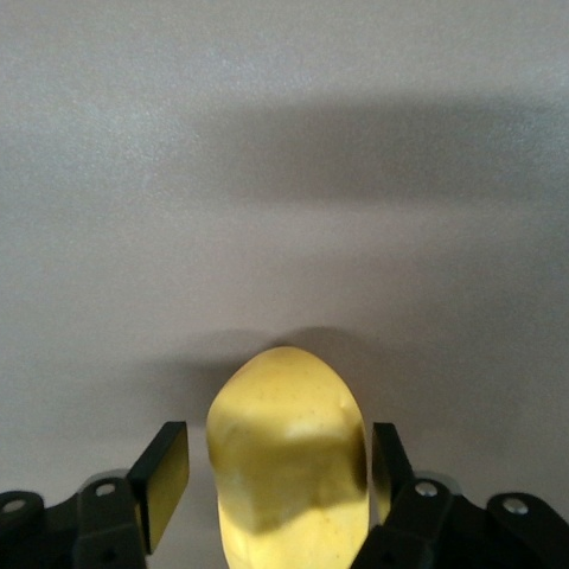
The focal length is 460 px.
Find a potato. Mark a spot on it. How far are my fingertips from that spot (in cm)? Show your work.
Where the fingertips would meet: pixel (279, 463), depth ≈ 16.4 cm
Potato: pixel (287, 464), depth ≈ 13.0 cm
Ahead = object depth - fingertip depth = 13.0 - 16.4 = -3.4 cm
Right of the fingertips ≈ 0.4 cm
Down from the fingertips ≈ -1.3 cm
Total distance = √(ahead² + right² + down²) = √((-3.4)² + 0.4² + (-1.3)²) = 3.7 cm
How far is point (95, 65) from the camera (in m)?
0.138
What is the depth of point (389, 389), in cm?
16.1
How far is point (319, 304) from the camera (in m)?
0.153
